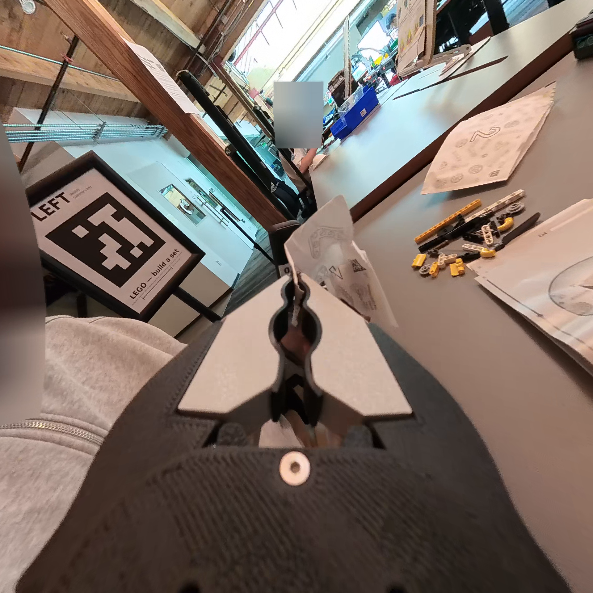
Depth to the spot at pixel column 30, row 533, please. around 16.4 cm
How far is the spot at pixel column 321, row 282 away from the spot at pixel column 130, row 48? around 198.9 cm
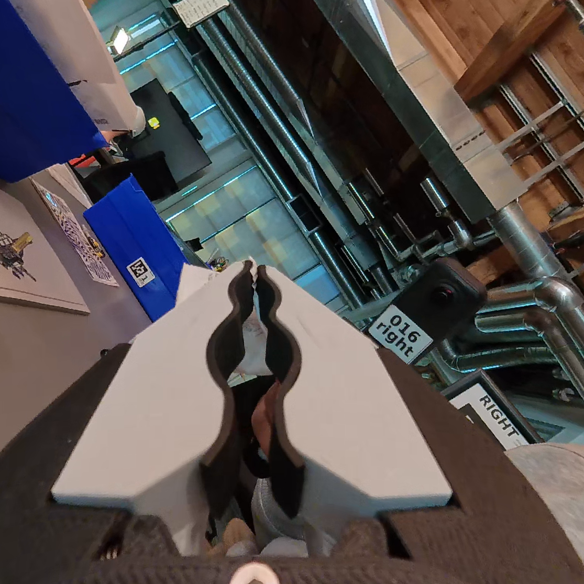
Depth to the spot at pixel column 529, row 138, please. around 339.4 cm
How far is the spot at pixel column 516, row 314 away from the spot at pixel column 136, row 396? around 337.4 cm
